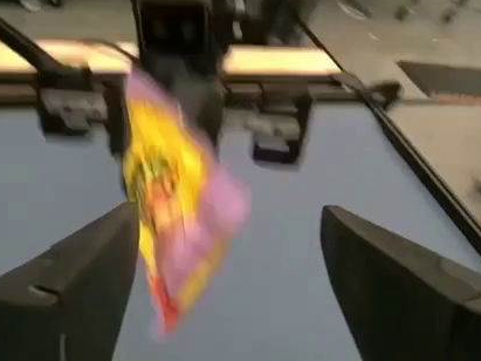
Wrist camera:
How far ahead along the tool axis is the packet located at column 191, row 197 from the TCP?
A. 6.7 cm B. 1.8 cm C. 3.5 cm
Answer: C.
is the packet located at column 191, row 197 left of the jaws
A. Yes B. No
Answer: A.
